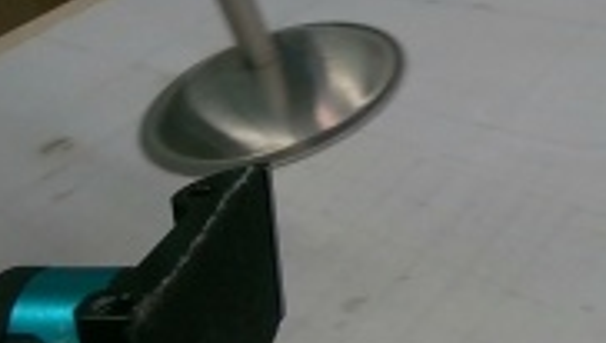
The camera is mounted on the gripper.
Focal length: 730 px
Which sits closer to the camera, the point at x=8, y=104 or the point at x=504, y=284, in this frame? The point at x=504, y=284 is the nearer one.
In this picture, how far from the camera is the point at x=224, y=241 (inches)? Close to 3.5 inches.
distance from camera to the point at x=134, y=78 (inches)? Estimated at 18.9 inches.
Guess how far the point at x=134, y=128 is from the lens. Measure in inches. The depth is 16.8 inches.
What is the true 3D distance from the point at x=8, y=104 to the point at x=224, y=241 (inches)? About 17.7 inches apart.
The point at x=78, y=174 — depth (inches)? Maybe 15.8 inches.
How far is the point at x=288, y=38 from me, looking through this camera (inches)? That's 17.0 inches.
